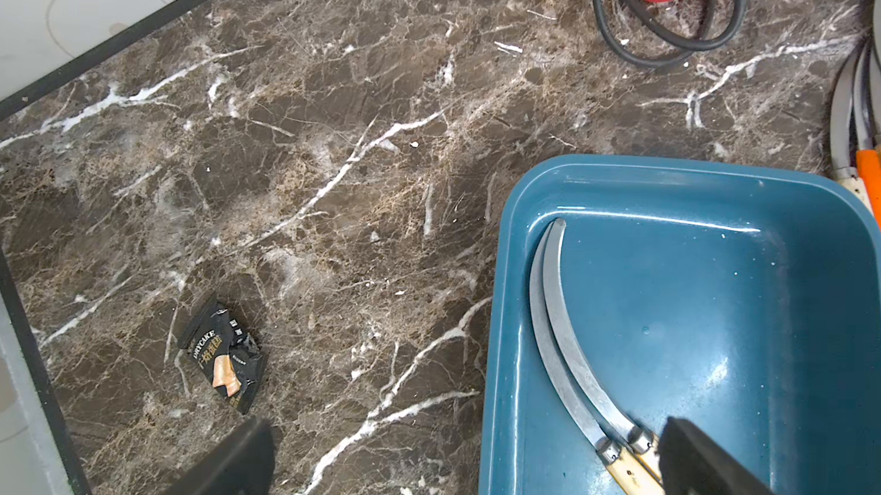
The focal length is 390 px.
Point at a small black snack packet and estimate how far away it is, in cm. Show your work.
Location: (217, 342)
Opposite edges: (193, 318), (257, 390)
Size in the image = √((257 − 193)² + (390 − 318)²) = 96 px
Actual size ≈ 7.8 cm
Distance from the camera = focal length × actual size ÷ size in the image = 390 × 7.8 ÷ 96 = 31.7 cm
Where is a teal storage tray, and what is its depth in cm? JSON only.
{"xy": [727, 269], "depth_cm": 31.6}
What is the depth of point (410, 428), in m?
0.312
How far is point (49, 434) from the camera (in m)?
0.365
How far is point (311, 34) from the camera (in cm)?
36.3
